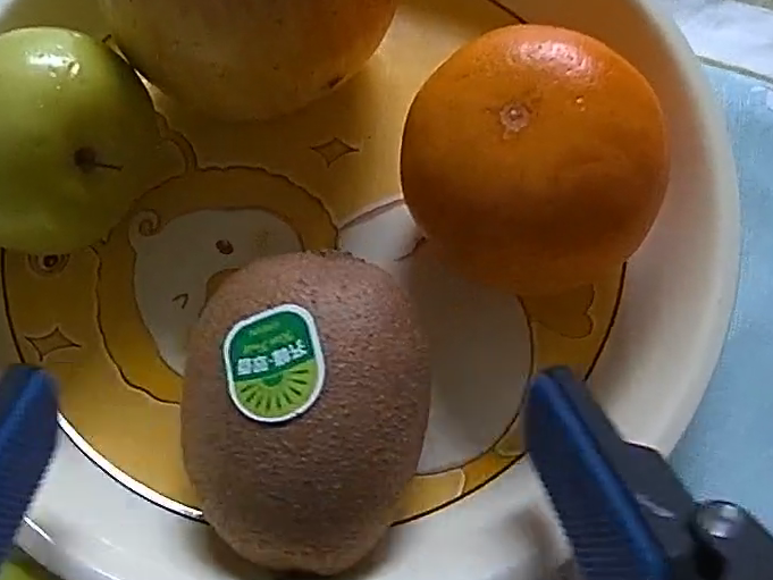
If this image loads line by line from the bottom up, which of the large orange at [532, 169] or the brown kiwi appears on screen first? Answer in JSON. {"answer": "the brown kiwi"}
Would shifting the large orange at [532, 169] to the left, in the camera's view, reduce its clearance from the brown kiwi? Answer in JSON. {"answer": "yes"}
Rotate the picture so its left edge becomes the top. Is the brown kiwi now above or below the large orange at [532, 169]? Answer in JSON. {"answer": "above"}
